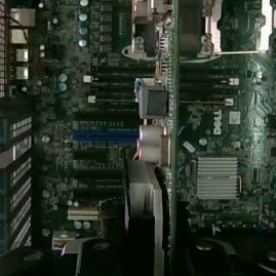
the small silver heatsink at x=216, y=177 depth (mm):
423
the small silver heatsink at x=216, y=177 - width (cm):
4.3
